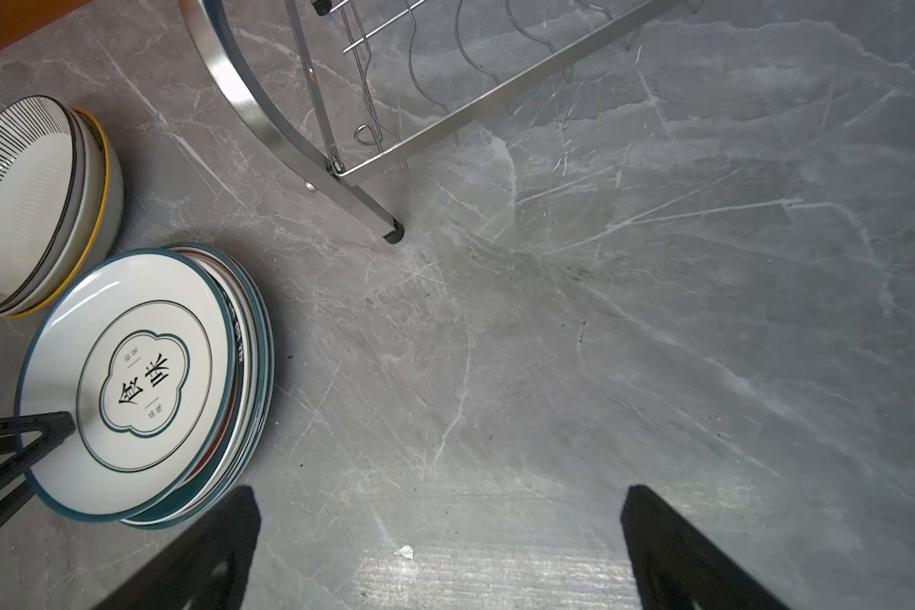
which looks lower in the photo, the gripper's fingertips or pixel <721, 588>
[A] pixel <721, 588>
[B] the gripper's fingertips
A
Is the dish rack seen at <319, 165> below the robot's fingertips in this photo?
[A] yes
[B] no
B
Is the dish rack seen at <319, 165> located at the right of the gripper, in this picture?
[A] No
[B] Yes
A
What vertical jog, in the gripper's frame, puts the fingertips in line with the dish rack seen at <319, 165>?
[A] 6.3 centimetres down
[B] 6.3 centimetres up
B
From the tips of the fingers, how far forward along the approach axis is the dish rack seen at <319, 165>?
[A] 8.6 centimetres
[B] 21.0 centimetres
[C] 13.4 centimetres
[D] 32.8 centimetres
C
